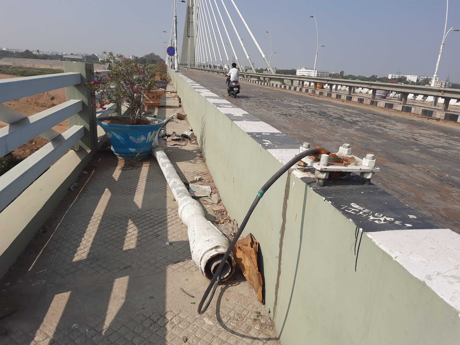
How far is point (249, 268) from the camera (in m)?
2.01
